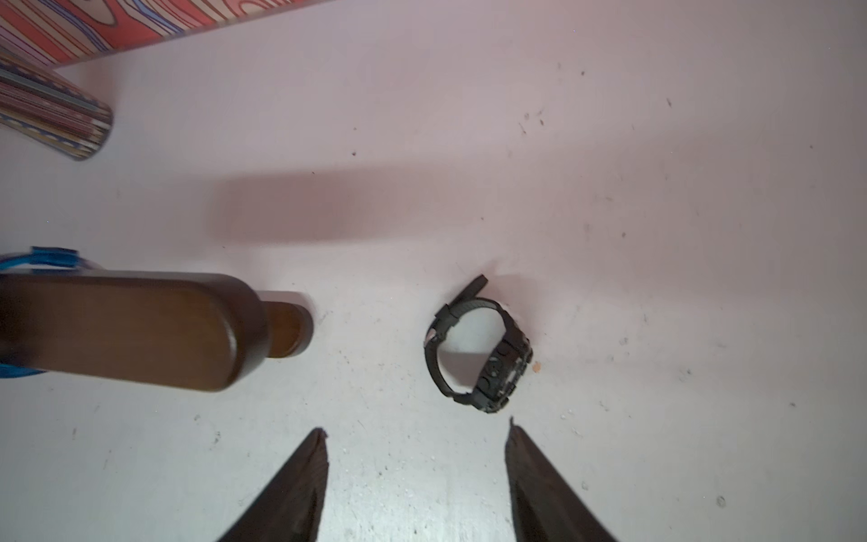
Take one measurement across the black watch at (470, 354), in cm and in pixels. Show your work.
Physical span ≈ 7.3 cm
Endpoints: (433, 380), (515, 324)
Span in pixels = √((515 − 433)² + (380 − 324)²) = 99 px
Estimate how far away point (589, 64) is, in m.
0.277
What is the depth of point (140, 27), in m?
0.442
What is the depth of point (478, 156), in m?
0.283
